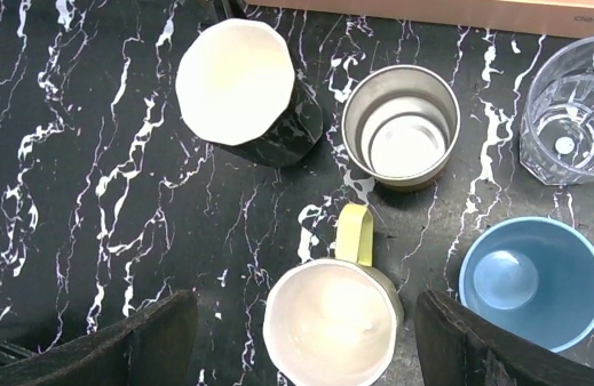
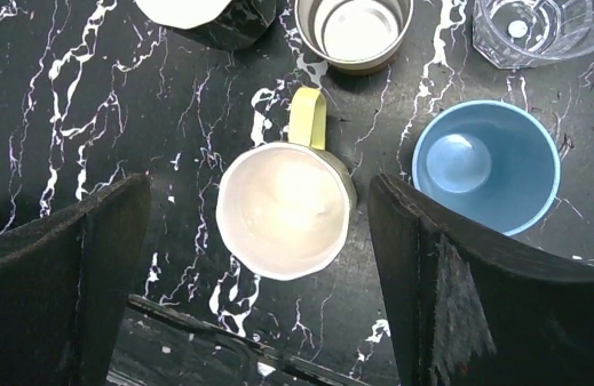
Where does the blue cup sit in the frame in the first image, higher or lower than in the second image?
lower
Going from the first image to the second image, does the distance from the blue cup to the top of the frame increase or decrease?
decrease
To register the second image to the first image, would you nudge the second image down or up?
down
